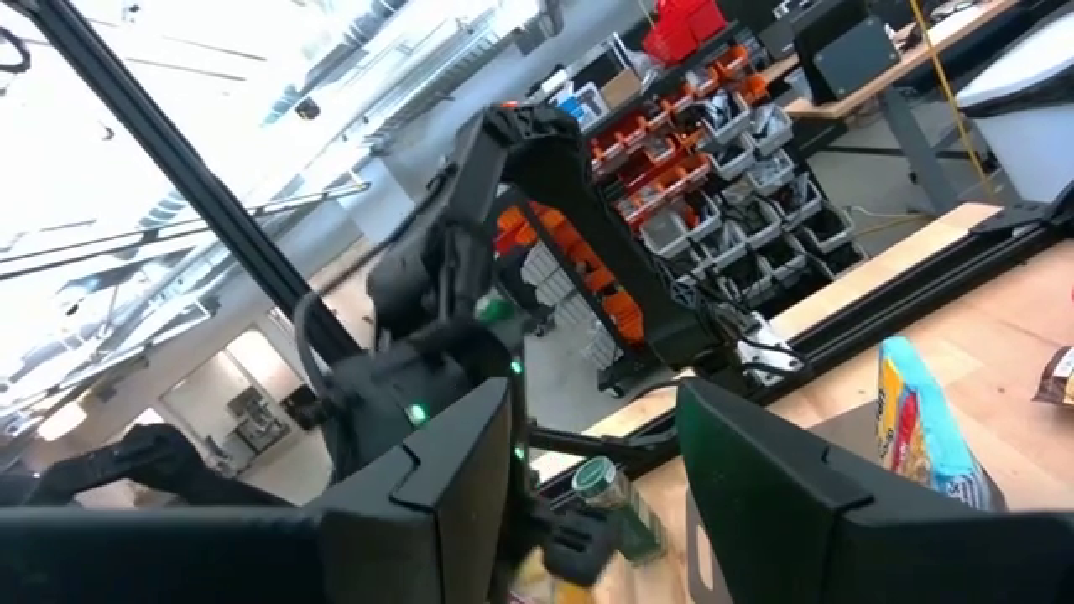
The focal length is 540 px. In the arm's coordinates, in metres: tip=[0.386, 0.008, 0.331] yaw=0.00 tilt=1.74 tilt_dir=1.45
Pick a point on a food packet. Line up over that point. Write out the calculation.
Food packet: at (923, 447)
Where the gripper would land: below the image
Error right in the image ≈ 0.110 m
Error up in the image ≈ 0.171 m
Image right, in the arm's axes = (cos(yaw), sin(yaw)) = (cos(0.00), sin(0.00)) = (1.000, 0.000)
Image up, in the arm's axes = (-sin(yaw), cos(yaw)) = (0.000, 1.000)
Move = error right × image right + error up × image up = 0.110 × (1.000, 0.000) + 0.171 × (0.000, 1.000) = (0.110, 0.171) m
New position = tip + move = (0.386, 0.008) + (0.110, 0.171) = (0.496, 0.179) m
Length of the move = √(0.110² + 0.171²) = 0.203 m
Lined up before the move (within 0.02 m)? 0.203 ≥ 0.02, so no
